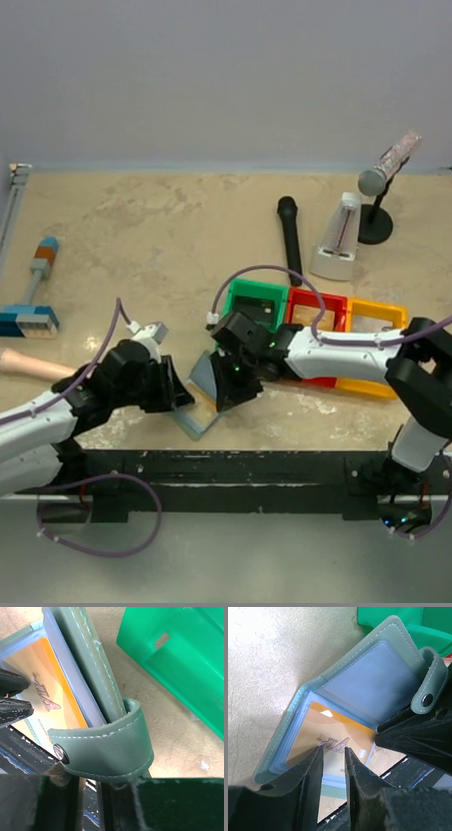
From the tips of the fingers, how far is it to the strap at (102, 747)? ~91mm
